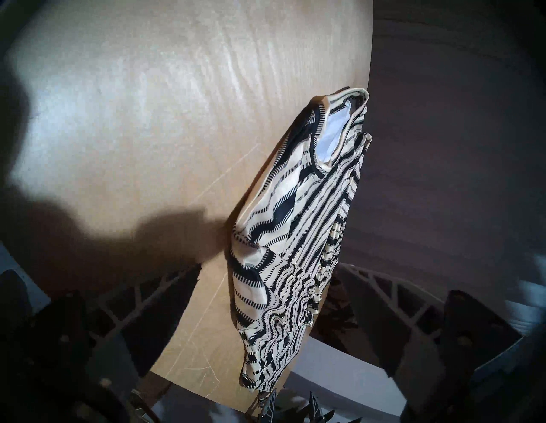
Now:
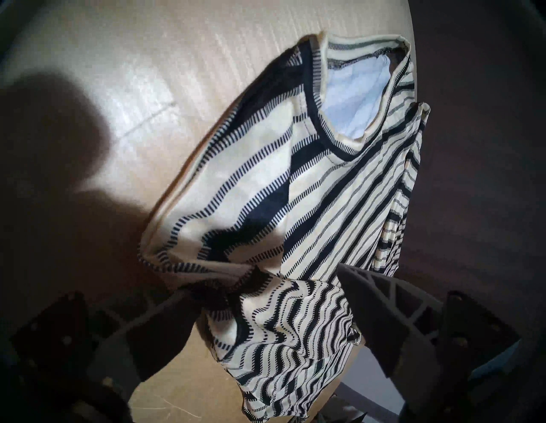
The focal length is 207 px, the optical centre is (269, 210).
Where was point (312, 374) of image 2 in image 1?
[282, 349]
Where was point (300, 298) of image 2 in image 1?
[288, 275]
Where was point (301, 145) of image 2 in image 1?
[302, 169]
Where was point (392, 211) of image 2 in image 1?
[338, 215]
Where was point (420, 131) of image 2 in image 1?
[362, 155]
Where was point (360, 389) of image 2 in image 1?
[309, 376]
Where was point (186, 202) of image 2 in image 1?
[260, 202]
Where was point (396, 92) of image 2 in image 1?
[351, 128]
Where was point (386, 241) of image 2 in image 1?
[333, 238]
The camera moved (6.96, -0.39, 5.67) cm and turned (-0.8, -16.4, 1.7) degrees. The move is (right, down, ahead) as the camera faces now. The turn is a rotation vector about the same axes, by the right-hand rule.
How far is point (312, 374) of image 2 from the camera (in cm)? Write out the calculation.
In image 1: (282, 349)
Lens distortion: too large to triangulate
Estimated depth ≈ 30.0 cm
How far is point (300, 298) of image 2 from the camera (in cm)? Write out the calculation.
In image 1: (288, 275)
Lens distortion: small
With the camera's turn undone = (288, 275) rotated by (0.8, 16.4, -1.7) degrees = (353, 275)
Shift in x = 353 - 300 = 53 px
Pixels from centre = 353 - 269 = 84 px
Depth = (focal length · move right - pixels from centre · move ahead) / shift = (207 · 6.96 - 84 · 5.67) / 53 = (1440.72 - 476.28) / 53 = 964.44 / 53 = 18.2 cm
